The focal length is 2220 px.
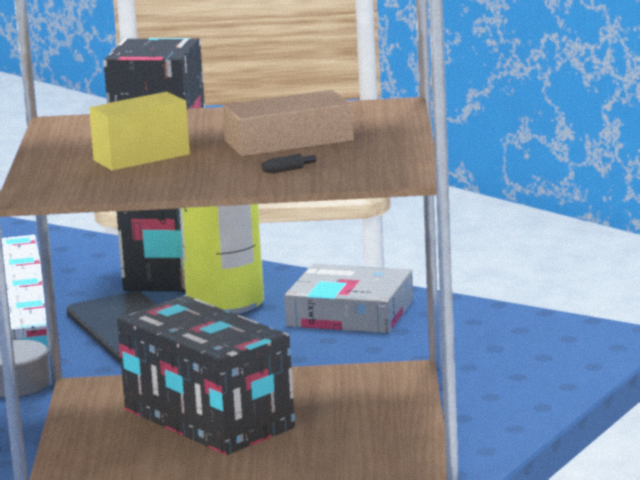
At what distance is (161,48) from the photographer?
1900mm

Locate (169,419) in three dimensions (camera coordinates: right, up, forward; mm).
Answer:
(-111, -133, 1639)

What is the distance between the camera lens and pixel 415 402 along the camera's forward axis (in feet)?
5.473

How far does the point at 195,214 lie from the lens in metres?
1.842

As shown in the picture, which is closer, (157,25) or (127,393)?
(127,393)

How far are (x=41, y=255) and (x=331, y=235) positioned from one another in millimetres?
2798

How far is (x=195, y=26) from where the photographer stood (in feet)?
11.674

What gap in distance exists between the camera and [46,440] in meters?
1.637

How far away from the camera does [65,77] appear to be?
5.683 meters

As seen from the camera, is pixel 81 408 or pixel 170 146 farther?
pixel 81 408

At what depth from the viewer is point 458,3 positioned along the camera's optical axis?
460.0cm

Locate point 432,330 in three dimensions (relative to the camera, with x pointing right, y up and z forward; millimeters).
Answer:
(88, -71, 1733)

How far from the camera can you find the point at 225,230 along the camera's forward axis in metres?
1.841

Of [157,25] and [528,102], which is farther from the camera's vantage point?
[528,102]

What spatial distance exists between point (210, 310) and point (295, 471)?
6.36 inches

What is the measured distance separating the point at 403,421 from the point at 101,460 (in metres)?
0.224

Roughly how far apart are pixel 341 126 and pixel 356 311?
288 mm
